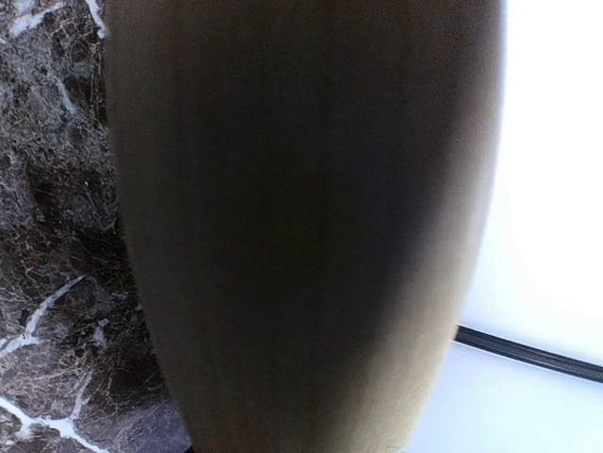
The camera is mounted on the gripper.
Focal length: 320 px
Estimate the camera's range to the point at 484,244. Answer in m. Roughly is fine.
0.57m
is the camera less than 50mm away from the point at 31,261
no
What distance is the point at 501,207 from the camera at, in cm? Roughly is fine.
51cm
